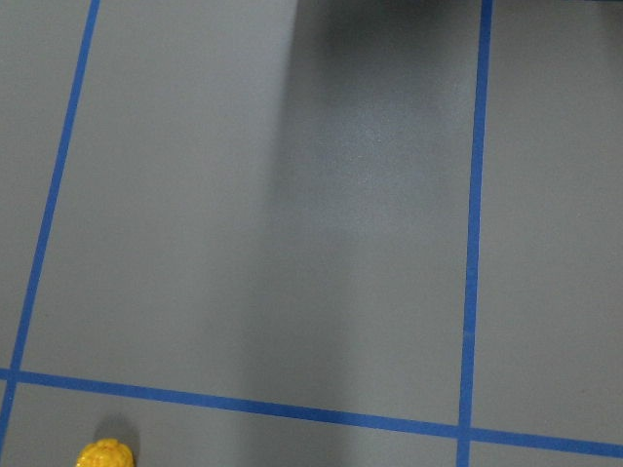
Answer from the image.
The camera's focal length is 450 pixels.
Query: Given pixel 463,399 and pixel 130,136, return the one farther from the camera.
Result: Farther: pixel 130,136
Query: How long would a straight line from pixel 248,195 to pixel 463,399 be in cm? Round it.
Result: About 26 centimeters.
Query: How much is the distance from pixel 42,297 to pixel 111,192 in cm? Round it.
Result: Best guess: 12 centimeters.
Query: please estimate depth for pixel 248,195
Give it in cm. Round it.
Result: The depth is 42 centimeters.
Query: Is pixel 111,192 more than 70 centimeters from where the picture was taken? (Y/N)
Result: N
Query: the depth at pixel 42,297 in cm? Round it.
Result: 42 centimeters.
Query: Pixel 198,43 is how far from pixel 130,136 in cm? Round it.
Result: Looks like 12 centimeters.
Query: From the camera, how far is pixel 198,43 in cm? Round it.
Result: 45 centimeters.
